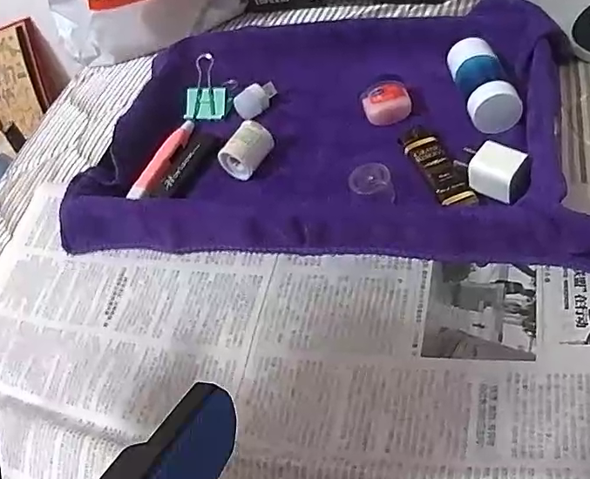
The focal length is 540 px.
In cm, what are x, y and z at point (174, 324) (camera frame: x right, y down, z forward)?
(-7.9, 5.3, 33.6)

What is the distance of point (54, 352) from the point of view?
1.152 ft

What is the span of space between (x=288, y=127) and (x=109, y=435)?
0.835 ft

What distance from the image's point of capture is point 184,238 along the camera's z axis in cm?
35.8

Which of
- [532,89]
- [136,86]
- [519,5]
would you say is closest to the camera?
[532,89]

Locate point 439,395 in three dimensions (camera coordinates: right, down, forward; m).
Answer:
(0.070, 0.079, 0.254)

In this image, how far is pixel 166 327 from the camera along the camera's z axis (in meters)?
0.34

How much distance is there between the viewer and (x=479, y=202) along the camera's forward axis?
12.32 inches

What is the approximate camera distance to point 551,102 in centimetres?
31.3

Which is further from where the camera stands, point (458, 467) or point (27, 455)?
point (27, 455)

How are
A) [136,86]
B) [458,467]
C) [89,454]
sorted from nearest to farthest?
[458,467] < [89,454] < [136,86]

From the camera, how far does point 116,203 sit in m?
0.37

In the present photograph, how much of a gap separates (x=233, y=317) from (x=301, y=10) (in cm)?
36.2

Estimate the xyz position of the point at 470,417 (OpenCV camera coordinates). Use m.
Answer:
(0.081, 0.088, 0.241)

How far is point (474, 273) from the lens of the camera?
292 mm

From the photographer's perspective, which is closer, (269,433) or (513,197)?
(269,433)

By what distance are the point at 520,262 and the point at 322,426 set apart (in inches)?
5.59

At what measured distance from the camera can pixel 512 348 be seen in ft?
0.84

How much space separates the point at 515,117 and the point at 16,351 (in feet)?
1.32

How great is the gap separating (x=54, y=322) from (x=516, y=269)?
0.32 metres

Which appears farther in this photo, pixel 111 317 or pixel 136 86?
pixel 136 86

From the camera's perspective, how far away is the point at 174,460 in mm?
91

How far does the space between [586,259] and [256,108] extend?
275 mm
